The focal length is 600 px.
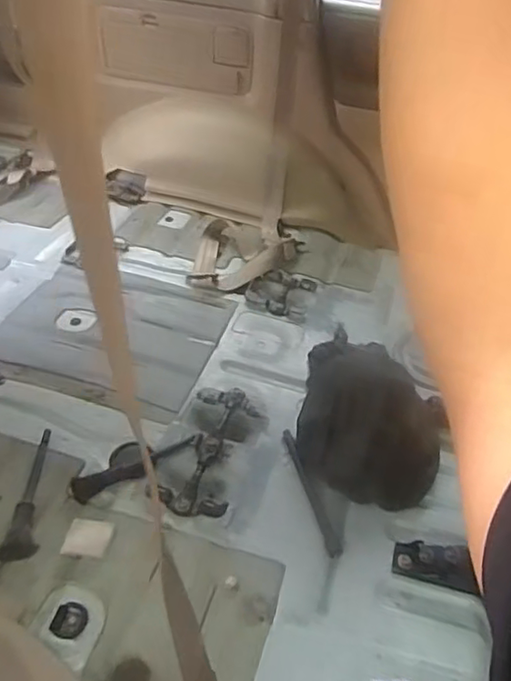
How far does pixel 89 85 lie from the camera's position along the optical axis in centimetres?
157.8

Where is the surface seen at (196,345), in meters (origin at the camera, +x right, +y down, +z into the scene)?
(-0.114, 0.008, 1.225)

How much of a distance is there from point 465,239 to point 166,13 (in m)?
1.581

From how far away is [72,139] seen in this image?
1622 mm

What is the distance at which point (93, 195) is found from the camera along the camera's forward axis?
60.88 inches

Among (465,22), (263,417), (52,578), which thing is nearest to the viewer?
(465,22)

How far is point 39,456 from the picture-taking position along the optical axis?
98.0cm

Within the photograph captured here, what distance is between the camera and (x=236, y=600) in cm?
85.0

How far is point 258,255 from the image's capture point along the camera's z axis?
142.5cm

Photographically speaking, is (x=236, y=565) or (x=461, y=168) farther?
(x=236, y=565)

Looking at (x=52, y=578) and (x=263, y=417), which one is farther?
(x=263, y=417)

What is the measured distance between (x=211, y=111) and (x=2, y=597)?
1224 millimetres

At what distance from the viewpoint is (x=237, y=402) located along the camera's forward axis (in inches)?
43.31

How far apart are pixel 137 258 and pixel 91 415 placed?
0.465 meters

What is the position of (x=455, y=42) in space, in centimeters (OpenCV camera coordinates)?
(6.9, -10.3, 19.4)

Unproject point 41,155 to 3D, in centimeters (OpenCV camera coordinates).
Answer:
(-59.2, -52.0, 169.6)

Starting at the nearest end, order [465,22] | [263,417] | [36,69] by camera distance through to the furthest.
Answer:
[465,22] → [263,417] → [36,69]

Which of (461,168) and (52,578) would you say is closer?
(461,168)

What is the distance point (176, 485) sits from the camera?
3.176 feet

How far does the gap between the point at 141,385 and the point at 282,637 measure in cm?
49.2

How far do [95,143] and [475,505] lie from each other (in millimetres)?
1605

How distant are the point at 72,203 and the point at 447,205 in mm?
1433

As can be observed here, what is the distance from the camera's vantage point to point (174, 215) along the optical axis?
1525 millimetres
